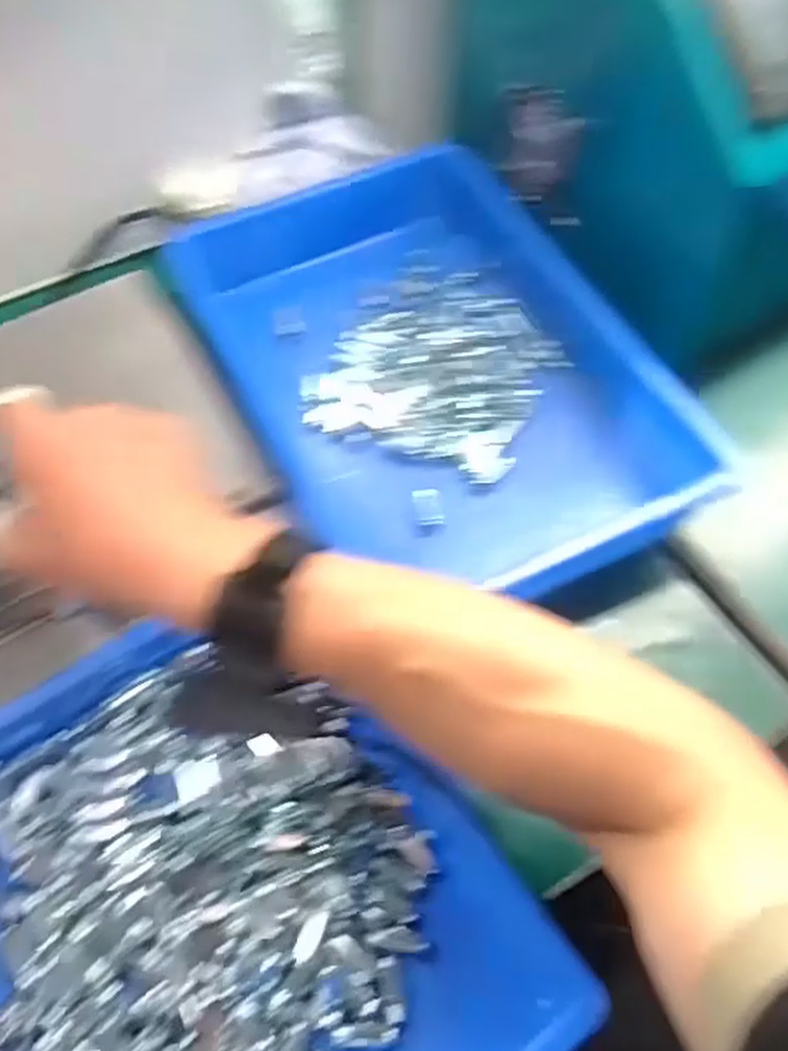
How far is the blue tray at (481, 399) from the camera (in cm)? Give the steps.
Edges: (333, 181), (559, 585)
Real size ≈ 32.6 cm
Apparent size = √((559 − 333)² + (585 − 181)²) = 463 px
Focal length ≈ 830 px
Depth = focal length × real size ÷ apparent size = 830 × 32.6 ÷ 463 = 58.4 cm
